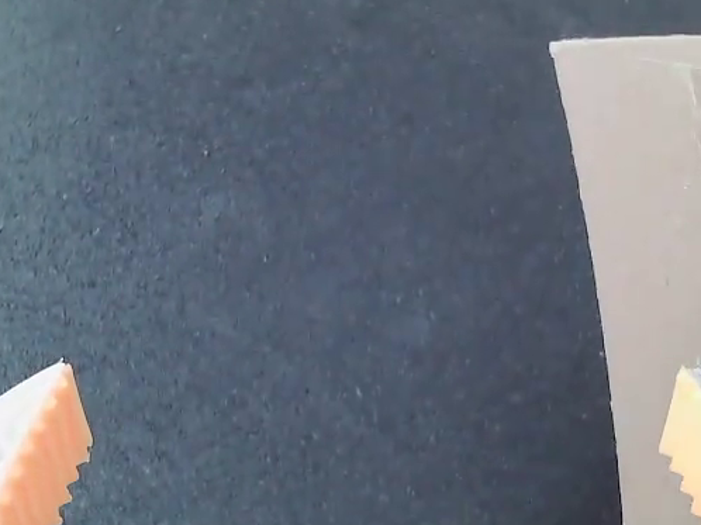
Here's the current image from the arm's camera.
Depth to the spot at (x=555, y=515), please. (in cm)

24.5 centimetres

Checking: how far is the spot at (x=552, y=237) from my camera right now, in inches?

10.9 inches

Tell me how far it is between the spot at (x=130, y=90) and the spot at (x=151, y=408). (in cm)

12.9 centimetres

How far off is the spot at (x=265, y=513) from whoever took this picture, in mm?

247 millimetres

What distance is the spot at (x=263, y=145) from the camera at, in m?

0.289 metres

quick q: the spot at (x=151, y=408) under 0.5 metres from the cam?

Yep

